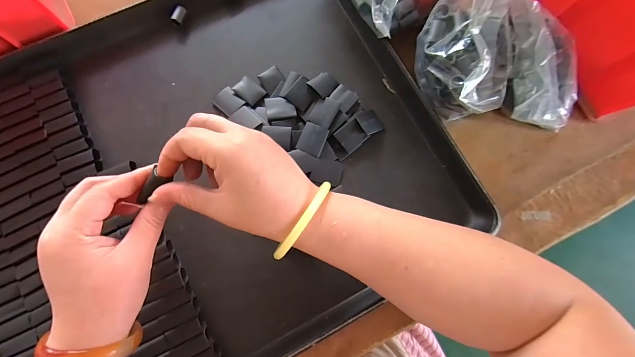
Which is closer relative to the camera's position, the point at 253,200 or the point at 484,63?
the point at 253,200

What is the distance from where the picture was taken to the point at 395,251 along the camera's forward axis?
0.22 meters

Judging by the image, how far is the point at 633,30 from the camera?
10.87 inches

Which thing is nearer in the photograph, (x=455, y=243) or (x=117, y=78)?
(x=455, y=243)

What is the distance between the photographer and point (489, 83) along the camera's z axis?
0.26 m

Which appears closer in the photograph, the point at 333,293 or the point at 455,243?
the point at 455,243

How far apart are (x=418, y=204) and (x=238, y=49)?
265 millimetres

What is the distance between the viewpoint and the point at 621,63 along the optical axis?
29.7 centimetres

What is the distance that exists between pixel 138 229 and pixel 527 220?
0.38 m

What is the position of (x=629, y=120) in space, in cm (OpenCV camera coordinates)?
(35.0, -6.5, 34.1)

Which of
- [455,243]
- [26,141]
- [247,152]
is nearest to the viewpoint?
[247,152]

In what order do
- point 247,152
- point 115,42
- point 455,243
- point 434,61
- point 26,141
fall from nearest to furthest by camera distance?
1. point 247,152
2. point 455,243
3. point 434,61
4. point 26,141
5. point 115,42

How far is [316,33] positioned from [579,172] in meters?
0.34

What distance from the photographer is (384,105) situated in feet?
1.13

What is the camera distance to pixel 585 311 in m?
0.22

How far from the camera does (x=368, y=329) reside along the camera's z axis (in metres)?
0.31

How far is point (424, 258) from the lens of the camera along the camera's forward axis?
0.728ft

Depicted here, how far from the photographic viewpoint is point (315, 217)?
0.22 m

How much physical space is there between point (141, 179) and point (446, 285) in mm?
241

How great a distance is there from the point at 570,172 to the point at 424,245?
0.762 ft

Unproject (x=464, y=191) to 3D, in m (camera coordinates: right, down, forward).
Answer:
(0.151, 0.013, 0.311)

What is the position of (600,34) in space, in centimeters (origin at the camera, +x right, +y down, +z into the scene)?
(28.0, -14.3, 30.1)

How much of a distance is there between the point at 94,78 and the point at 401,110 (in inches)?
13.46
